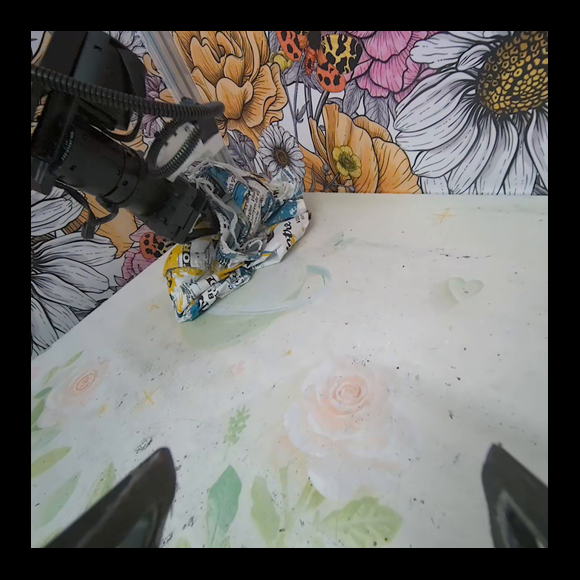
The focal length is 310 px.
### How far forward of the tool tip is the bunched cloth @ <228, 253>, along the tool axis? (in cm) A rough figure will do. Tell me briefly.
I'd say 36 centimeters.

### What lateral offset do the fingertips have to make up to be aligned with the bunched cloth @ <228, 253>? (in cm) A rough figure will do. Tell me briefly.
Best guess: 14 centimeters left.

